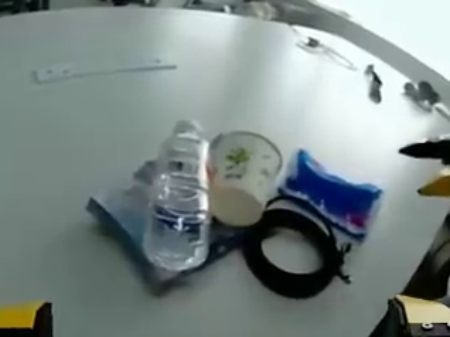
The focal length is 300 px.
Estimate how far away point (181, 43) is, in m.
0.737
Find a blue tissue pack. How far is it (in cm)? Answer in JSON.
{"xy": [347, 203], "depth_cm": 36.2}
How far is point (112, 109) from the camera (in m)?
0.427
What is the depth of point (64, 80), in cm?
46.6
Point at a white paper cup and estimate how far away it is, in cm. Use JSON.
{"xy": [246, 162], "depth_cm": 28.8}
